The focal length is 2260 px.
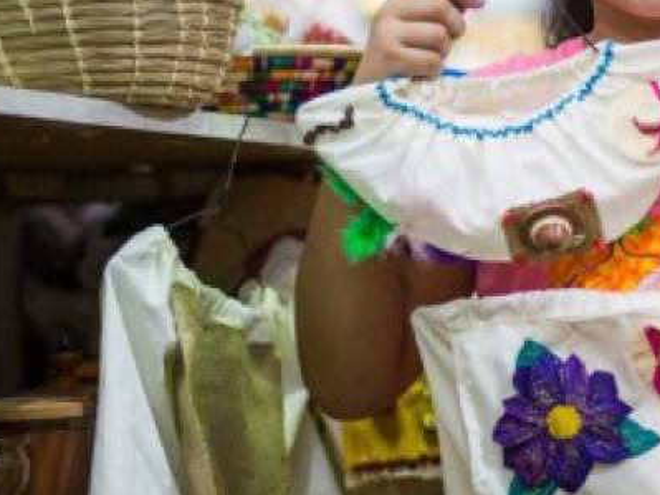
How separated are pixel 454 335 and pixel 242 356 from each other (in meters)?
0.47

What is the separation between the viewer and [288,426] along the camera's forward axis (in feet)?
9.43

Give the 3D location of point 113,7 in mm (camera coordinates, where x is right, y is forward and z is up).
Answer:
(-238, 2487, 264)

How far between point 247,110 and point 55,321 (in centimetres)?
71

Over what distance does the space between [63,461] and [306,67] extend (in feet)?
2.00

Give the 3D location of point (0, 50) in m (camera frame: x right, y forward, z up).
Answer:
(-0.36, 2.45, 0.21)

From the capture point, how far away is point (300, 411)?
2.89 meters

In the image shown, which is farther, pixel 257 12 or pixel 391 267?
pixel 257 12

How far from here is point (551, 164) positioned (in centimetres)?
233

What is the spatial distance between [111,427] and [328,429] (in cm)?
42

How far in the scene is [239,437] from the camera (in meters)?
2.75

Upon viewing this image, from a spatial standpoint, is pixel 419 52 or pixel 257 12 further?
pixel 257 12

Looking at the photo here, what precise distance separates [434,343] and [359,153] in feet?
0.72

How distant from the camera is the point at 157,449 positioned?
2.62m

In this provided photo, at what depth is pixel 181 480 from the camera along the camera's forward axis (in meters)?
2.66

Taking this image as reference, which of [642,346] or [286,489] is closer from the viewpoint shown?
[642,346]

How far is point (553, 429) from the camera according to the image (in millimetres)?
2309

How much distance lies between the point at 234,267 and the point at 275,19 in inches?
13.8

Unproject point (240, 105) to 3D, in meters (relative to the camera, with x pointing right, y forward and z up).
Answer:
(-0.11, 2.86, 0.18)

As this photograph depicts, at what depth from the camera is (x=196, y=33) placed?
2570mm

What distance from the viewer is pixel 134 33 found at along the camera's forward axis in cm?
251
